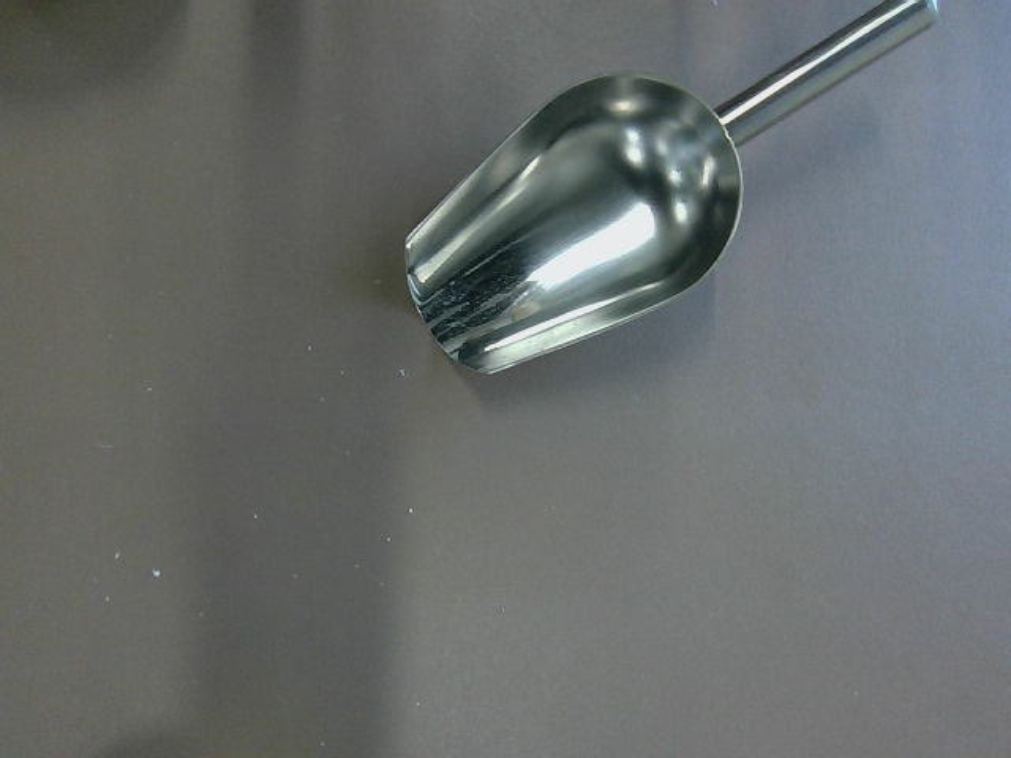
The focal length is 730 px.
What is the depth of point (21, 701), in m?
0.327
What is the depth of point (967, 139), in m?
0.341
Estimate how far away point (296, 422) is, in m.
0.333
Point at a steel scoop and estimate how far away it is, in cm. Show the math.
Location: (605, 206)
Opposite edges: (613, 76), (733, 232)
Size in the image = √((733 - 613)² + (232 - 76)²) = 197 px
Physical size ≈ 8.0 cm
Distance = focal length × physical size / size in the image = 730 × 8.0 / 197 = 29.6 cm
